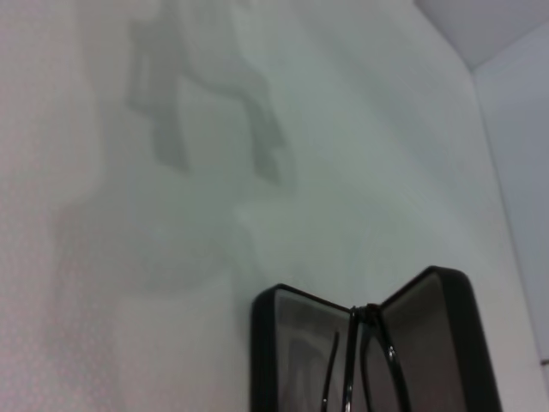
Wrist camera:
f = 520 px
Query: How far does the camera sit from the open case at 287,344 (centimeters)? Return JSON.
Result: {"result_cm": 20.3}
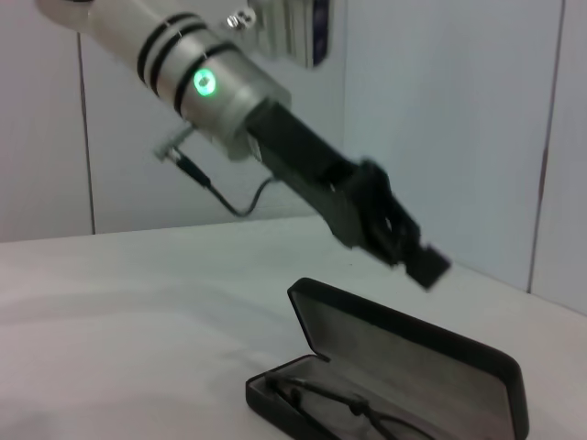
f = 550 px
Query: How far does the camera sit from the open case at 414,357 (centimeters)? Return JSON.
Result: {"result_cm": 33.4}
